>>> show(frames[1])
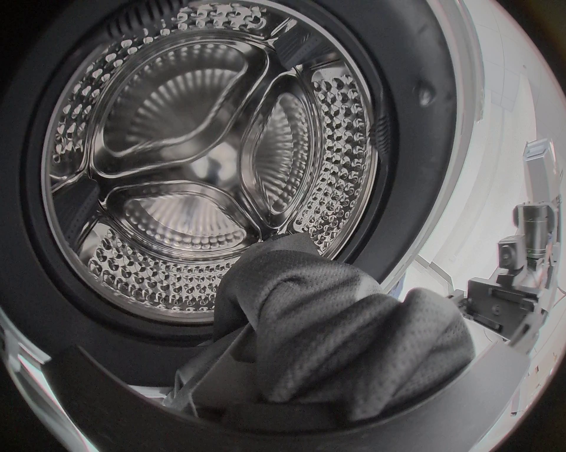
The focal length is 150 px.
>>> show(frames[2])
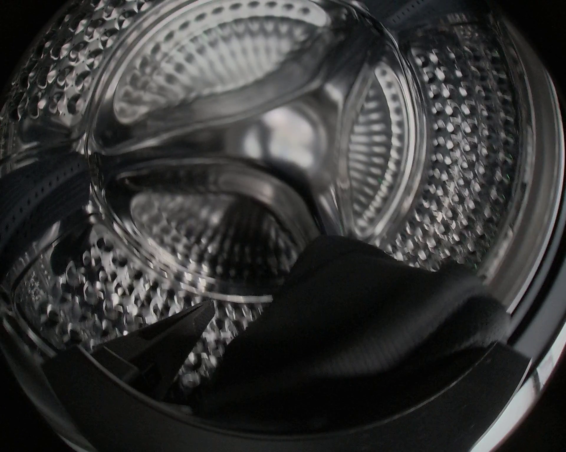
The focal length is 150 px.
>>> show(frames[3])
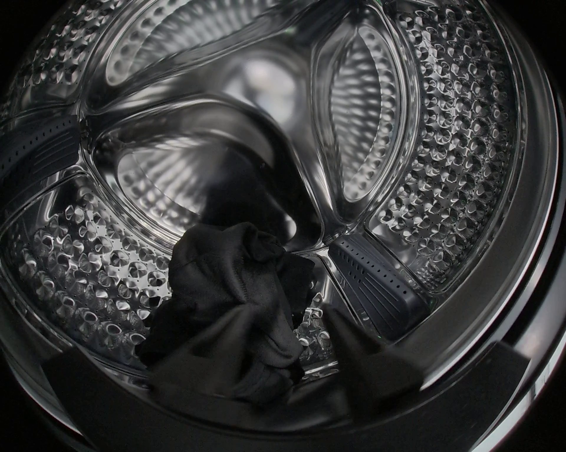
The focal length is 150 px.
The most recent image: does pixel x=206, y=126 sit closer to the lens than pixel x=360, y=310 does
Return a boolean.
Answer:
True
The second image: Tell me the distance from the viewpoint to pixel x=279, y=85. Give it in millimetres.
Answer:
110
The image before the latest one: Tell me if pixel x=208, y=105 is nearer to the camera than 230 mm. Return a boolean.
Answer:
True
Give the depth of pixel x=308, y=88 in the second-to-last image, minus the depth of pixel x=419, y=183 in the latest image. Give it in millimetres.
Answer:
-80
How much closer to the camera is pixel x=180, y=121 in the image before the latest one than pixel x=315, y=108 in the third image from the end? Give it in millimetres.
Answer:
177
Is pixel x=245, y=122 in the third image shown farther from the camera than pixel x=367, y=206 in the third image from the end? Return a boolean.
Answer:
False
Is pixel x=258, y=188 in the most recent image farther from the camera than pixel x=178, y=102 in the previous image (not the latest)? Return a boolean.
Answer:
True
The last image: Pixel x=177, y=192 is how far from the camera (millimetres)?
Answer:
169
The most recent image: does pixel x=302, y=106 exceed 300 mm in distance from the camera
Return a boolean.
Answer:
False
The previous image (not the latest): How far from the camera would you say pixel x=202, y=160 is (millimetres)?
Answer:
136
